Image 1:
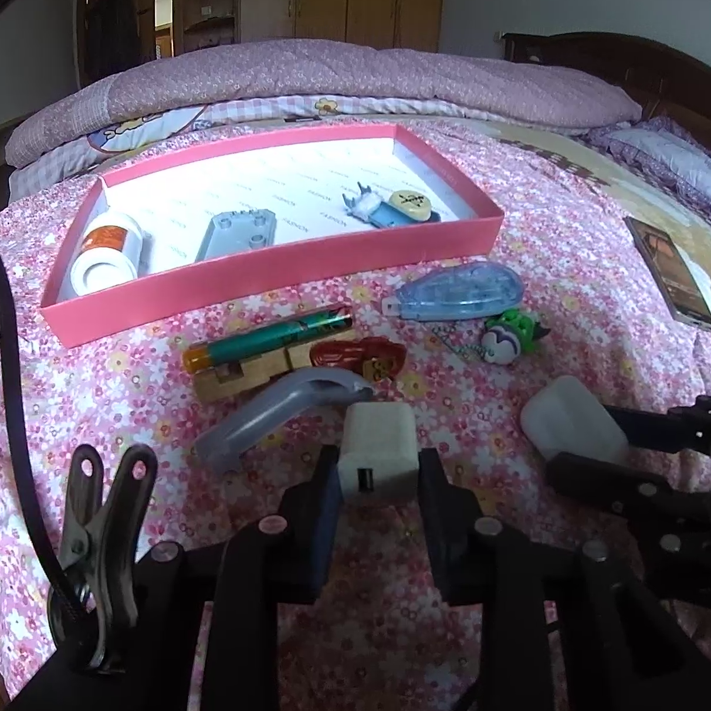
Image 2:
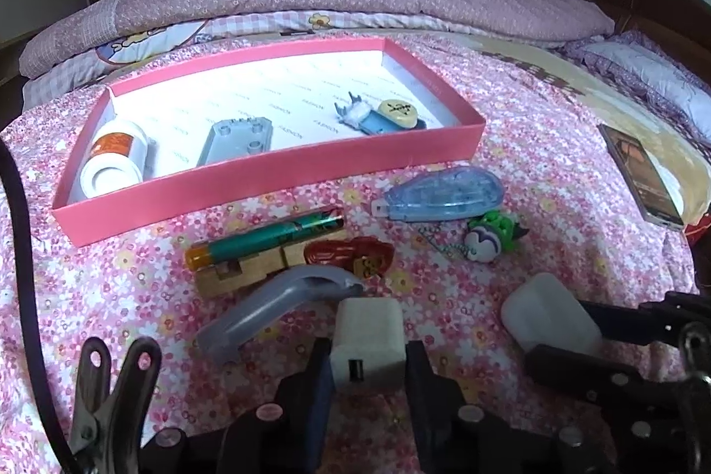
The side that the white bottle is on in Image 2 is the left.
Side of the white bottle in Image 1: left.
